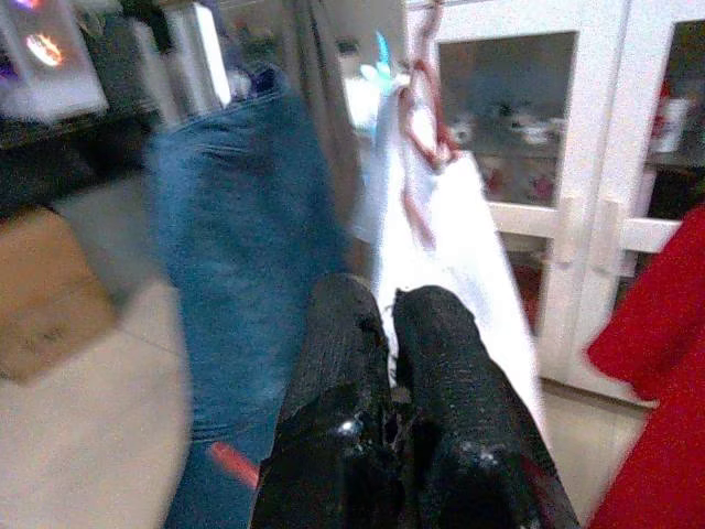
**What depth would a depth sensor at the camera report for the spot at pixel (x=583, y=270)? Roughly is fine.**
923 mm

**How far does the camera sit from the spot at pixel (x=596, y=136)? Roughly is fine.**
795 mm

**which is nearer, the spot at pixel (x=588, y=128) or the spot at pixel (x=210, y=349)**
the spot at pixel (x=210, y=349)

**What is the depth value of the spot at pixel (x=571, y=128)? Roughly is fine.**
808 mm

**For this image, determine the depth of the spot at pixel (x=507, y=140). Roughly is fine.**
902 mm

